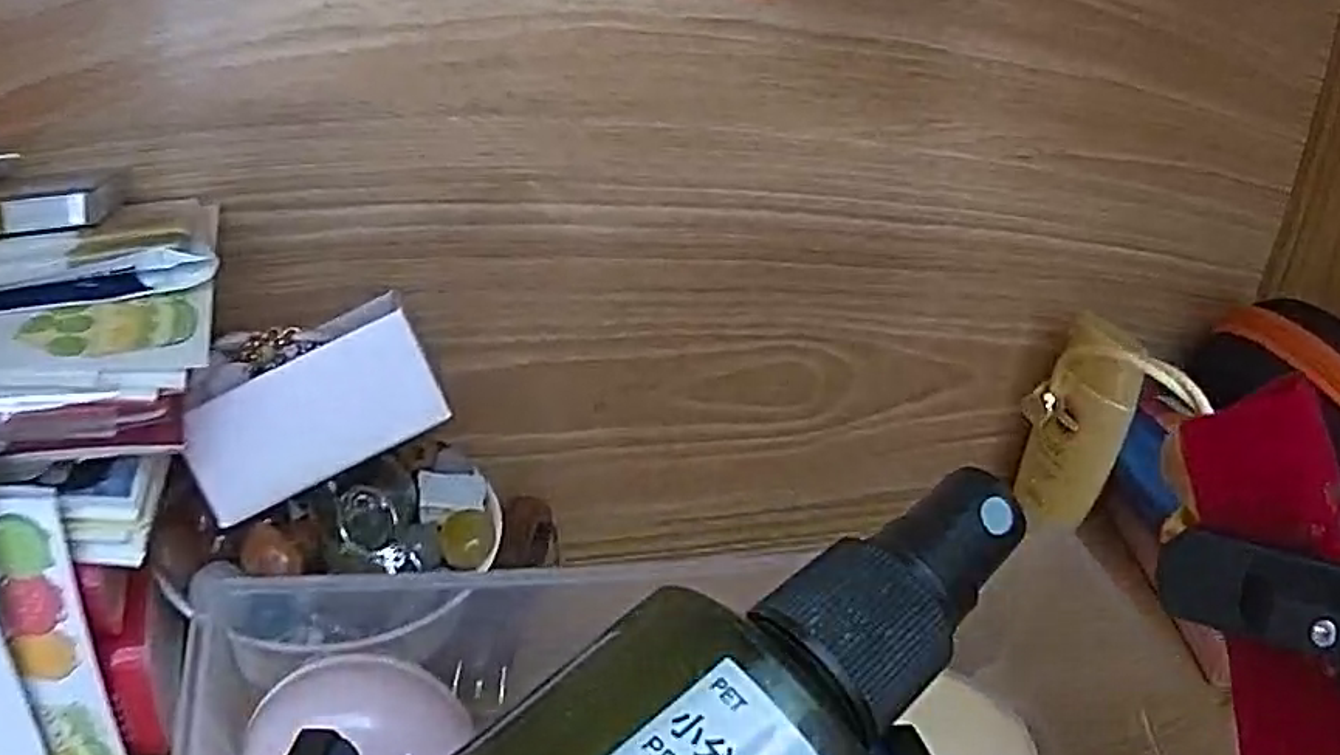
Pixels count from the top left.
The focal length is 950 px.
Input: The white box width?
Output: 3.2 cm
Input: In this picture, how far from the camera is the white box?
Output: 24.5 cm
